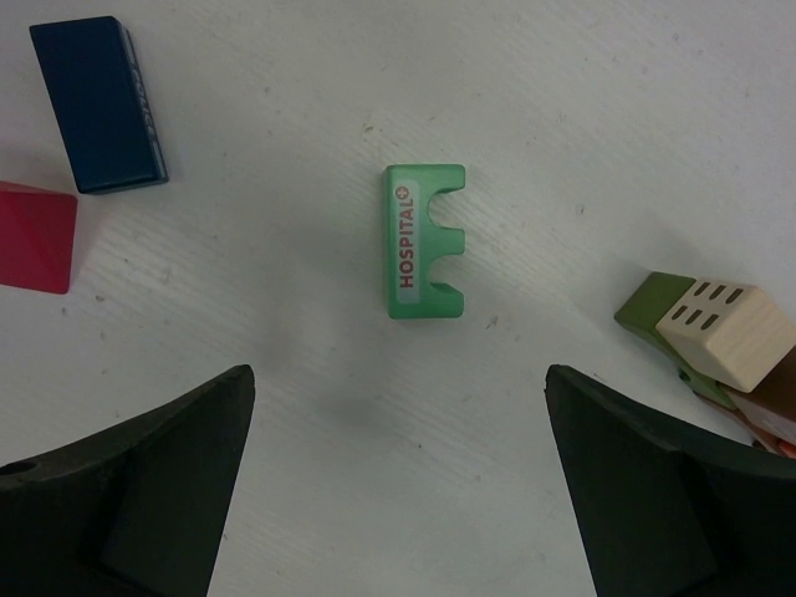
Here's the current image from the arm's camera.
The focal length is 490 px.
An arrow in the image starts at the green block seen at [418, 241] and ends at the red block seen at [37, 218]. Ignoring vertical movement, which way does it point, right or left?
left
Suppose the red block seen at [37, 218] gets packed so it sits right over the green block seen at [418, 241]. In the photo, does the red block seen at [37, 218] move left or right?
right
